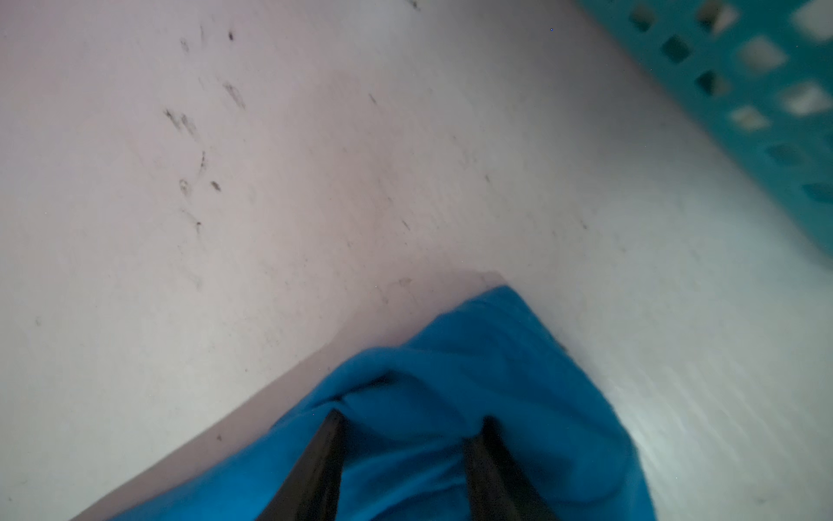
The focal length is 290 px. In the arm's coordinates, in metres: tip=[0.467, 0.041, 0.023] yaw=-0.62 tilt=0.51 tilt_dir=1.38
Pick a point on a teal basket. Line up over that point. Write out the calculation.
Teal basket: pixel (742, 58)
Where the gripper would land: (402, 412)
Gap right in the image: about 0.075 m
Gap up in the image: about 0.088 m
Image right, in the arm's axes = (cos(yaw), sin(yaw)) = (cos(-0.62), sin(-0.62)) = (0.814, -0.581)
Image up, in the arm's axes = (-sin(yaw), cos(yaw)) = (0.581, 0.814)
Move = gap right * image right + gap up * image up = 0.075 * (0.814, -0.581) + 0.088 * (0.581, 0.814) = (0.112, 0.028) m
New position = tip + move = (0.467, 0.041) + (0.112, 0.028) = (0.579, 0.069) m
Length of the move = sqrt(0.112^2 + 0.028^2) = 0.115 m
Lined up before moving (within 0.02 m)? 0.115 >= 0.02, so no
